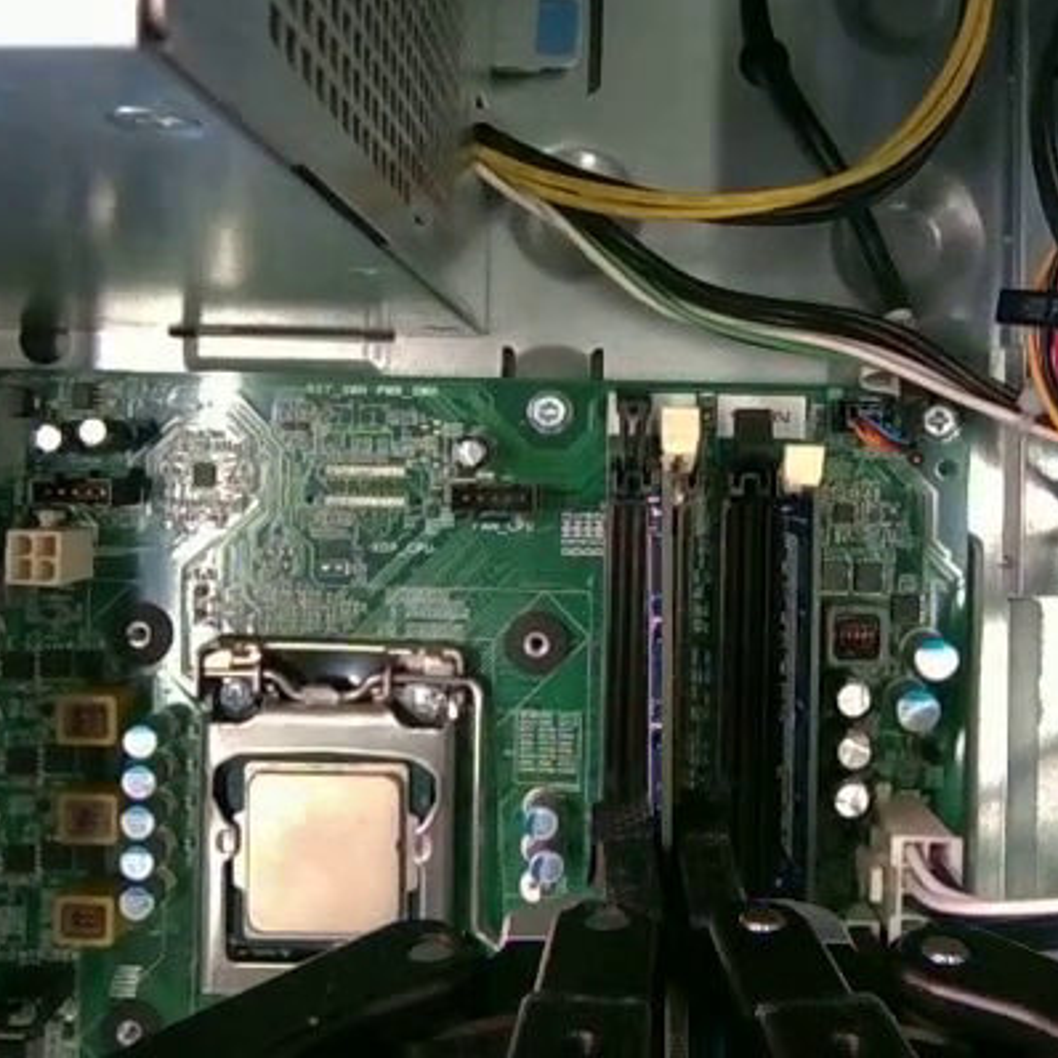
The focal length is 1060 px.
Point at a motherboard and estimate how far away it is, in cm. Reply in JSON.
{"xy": [168, 684], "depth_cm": 19.6}
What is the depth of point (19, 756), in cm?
19.7
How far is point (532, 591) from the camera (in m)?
0.197
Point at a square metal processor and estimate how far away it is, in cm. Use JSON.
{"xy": [322, 865], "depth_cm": 19.0}
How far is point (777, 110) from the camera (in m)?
0.208
